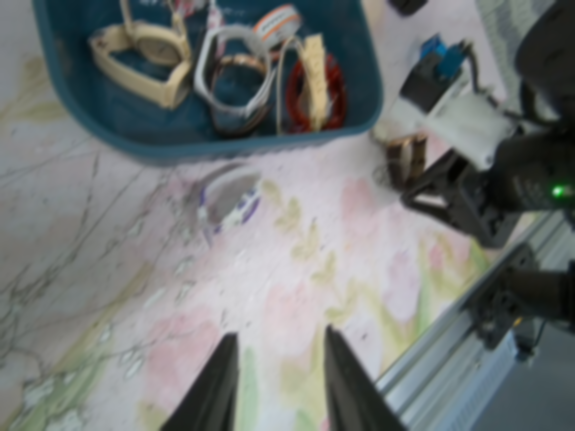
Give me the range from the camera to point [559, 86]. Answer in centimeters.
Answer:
Around 11.4 cm
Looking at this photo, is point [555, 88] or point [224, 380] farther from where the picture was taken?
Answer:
Point [555, 88]
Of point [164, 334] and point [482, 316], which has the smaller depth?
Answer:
Point [164, 334]
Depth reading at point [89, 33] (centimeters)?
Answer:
Around 17.9 cm
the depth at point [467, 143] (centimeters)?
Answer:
Around 19.1 cm
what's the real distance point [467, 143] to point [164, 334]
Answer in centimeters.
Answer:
Around 27.3 cm
